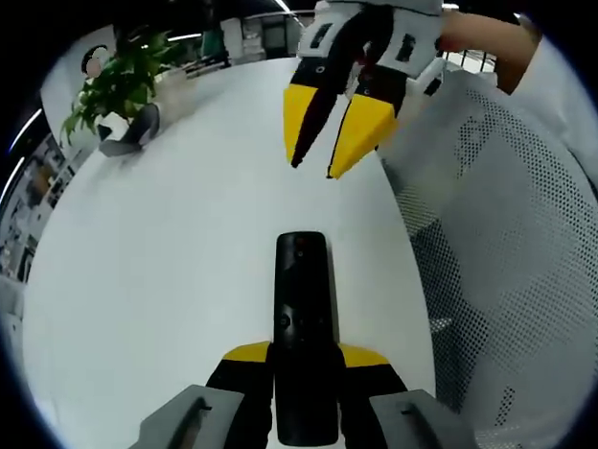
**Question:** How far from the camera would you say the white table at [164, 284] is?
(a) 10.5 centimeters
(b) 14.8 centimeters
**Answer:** (b) 14.8 centimeters

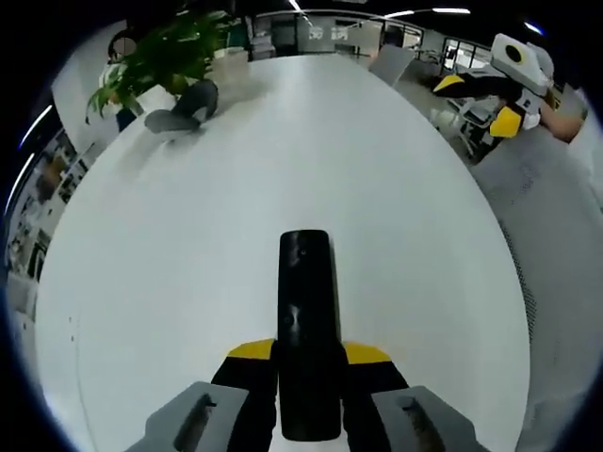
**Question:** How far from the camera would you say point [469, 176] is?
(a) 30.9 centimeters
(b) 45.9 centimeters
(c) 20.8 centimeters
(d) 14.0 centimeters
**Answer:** (c) 20.8 centimeters

